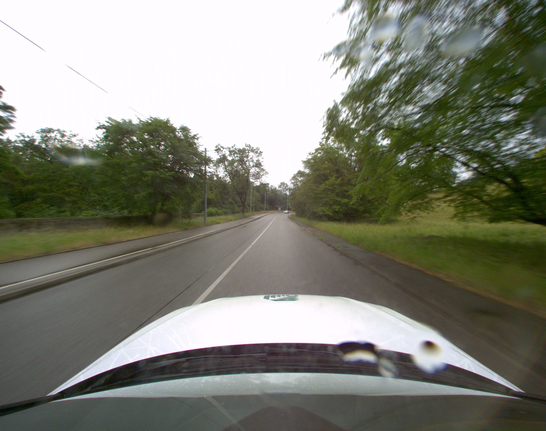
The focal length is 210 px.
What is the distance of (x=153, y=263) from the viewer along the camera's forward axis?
6.87m

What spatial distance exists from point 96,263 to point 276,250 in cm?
608

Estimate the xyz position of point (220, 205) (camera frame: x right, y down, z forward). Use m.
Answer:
(-15.09, -2.90, 61.35)

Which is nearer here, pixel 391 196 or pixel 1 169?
pixel 391 196

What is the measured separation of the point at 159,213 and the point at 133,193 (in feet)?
27.6

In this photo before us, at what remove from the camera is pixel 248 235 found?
15.6 meters

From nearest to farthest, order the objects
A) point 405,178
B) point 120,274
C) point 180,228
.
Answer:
point 120,274 → point 405,178 → point 180,228

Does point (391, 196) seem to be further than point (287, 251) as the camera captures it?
Yes

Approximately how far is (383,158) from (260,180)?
41959 millimetres

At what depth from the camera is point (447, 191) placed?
25.5 feet

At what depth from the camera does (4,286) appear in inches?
173

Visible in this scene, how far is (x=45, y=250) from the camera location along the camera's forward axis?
7540 mm

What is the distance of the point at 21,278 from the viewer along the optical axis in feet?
16.2

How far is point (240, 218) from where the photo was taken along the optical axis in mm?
41382

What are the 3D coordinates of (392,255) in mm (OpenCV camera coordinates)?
(4144, 1359, 7218)

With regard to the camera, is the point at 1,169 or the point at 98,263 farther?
the point at 1,169

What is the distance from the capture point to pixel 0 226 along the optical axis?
10.2 m

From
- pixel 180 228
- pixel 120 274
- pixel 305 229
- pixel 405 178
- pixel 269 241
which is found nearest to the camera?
pixel 120 274

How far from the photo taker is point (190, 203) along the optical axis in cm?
2473

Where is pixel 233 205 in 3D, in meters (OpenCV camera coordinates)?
(-10.76, -2.64, 57.99)

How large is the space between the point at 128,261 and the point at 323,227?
15.0 meters

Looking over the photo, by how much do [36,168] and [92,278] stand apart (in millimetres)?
44720

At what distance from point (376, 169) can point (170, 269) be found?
925 cm
